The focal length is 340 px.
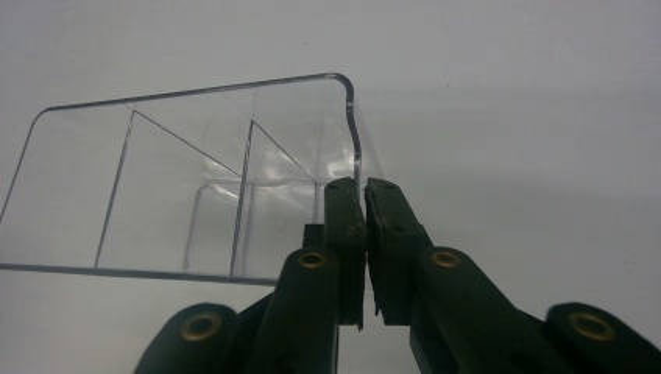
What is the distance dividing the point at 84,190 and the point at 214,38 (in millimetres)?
152

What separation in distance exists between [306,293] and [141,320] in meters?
0.194

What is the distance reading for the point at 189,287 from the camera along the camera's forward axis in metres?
0.205

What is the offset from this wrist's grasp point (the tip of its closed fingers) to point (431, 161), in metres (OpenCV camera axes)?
(0.047, -0.020, 0.073)

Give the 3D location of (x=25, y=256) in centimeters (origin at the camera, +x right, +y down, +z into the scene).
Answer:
(-22.7, 5.2, 25.2)

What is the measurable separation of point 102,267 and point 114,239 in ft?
0.065

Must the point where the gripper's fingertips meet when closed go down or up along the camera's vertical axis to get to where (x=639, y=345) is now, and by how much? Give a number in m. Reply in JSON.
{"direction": "down", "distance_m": 0.018}

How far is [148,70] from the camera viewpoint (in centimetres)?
27.0

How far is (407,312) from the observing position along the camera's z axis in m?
0.077

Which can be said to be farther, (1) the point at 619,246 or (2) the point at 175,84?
(2) the point at 175,84

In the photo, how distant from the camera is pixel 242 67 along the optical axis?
0.242m

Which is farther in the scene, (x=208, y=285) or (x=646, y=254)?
(x=208, y=285)

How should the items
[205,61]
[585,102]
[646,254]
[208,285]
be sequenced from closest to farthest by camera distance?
[646,254] < [585,102] < [208,285] < [205,61]

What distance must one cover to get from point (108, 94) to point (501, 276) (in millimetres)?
312

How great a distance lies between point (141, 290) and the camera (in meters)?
0.214

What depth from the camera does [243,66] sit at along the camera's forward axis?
0.242 metres

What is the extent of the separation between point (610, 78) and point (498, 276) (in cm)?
11.7

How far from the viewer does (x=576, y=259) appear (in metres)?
0.155

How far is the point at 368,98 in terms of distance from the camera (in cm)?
20.7

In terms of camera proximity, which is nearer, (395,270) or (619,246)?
(395,270)

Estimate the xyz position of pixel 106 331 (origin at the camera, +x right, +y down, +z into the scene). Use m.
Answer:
(-0.141, 0.092, 0.213)

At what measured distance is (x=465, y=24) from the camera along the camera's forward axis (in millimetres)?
203

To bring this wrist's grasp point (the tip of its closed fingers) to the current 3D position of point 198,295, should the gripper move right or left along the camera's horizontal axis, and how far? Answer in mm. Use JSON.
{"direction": "left", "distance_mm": 87}

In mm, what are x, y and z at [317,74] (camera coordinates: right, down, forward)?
(-8, -73, 220)

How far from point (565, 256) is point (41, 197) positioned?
354 millimetres

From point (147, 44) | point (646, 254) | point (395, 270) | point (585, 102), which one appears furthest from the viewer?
point (147, 44)

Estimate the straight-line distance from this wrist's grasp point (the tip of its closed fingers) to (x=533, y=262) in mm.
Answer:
103
